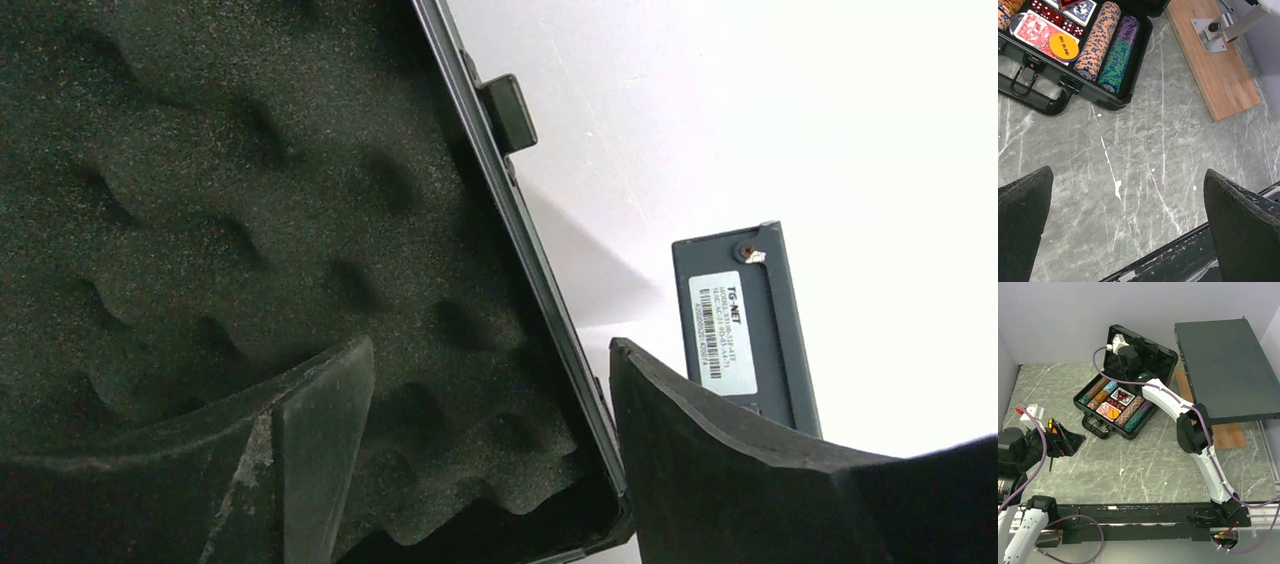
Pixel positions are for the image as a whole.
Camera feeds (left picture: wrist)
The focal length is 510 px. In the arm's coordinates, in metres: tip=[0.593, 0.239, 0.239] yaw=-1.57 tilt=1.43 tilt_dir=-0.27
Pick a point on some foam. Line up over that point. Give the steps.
Foam: at (235, 177)
Going straight down, the gripper lands at: (403, 356)
Gap right in the picture ~ -0.057 m
Gap up in the picture ~ 0.039 m
Picture right, in the arm's axes = (cos(yaw), sin(yaw)) = (cos(-1.57), sin(-1.57)) = (0.001, -1.000)
Picture up, in the arm's axes = (-sin(yaw), cos(yaw)) = (1.000, 0.001)
Move = gap right * picture right + gap up * picture up = -0.057 * (0.001, -1.000) + 0.039 * (1.000, 0.001) = (0.039, 0.057) m
Target = tip + move = (0.593, 0.239) + (0.039, 0.057) = (0.632, 0.296) m
Distance to move = sqrt(0.039**2 + 0.057**2) = 0.069 m
Lined up already (within 0.02 m)? 0.069 >= 0.02, so no
